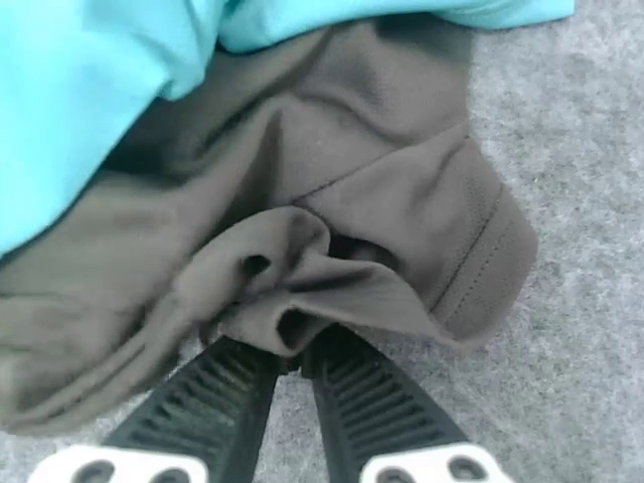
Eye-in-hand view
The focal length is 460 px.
Camera-to-spot at 189,154 range?
1) 71 mm
2) 145 mm
3) 297 mm
2
Distance of the spot at 610,102 from the lens?
1) 153 mm
2) 95 mm
3) 248 mm
1
In this picture, how far from the camera is the spot at 425,172?
1) 96 mm
2) 142 mm
3) 65 mm
2
What's the depth to the spot at 582,366?
1) 275 mm
2) 139 mm
2
